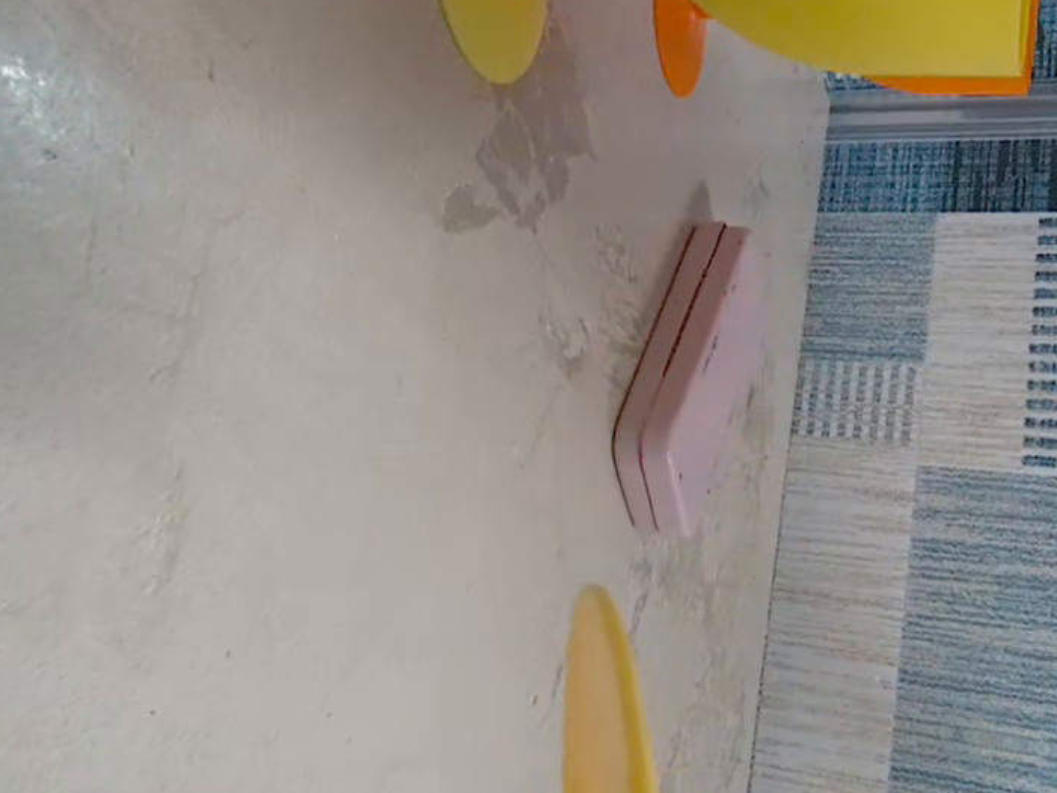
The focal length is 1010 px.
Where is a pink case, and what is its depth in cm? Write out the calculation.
Pixel: (704, 347)
Opposite edges: (641, 527), (745, 228)
Apparent span = √((745 − 641)² + (527 − 228)²) = 317 px
Real span ≈ 16.1 cm
Distance = focal length × real span / apparent span = 1010 × 16.1 / 317 = 51.3 cm
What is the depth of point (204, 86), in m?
0.222
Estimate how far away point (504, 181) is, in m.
0.351
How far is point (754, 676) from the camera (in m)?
0.776
